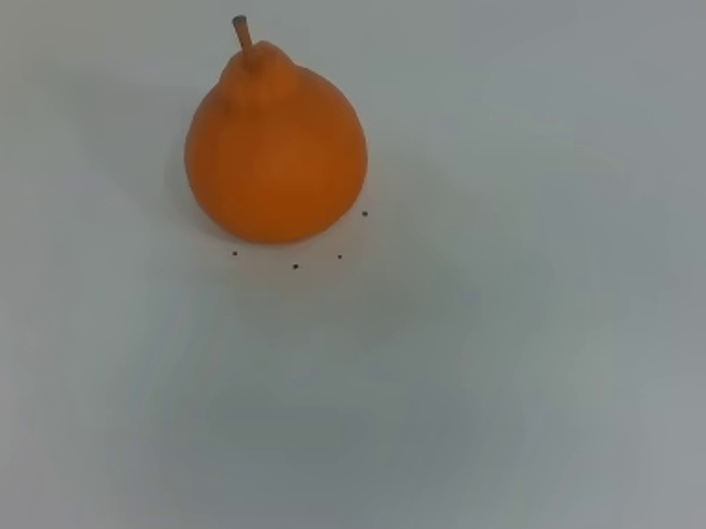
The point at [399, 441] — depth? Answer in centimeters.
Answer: 42.7 centimeters
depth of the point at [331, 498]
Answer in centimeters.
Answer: 40.9 centimeters
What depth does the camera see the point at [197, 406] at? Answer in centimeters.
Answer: 43.8 centimeters
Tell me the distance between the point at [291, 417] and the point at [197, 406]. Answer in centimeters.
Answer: 3.7 centimeters
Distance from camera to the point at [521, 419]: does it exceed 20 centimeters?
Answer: yep
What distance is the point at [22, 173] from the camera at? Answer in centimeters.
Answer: 53.5 centimeters
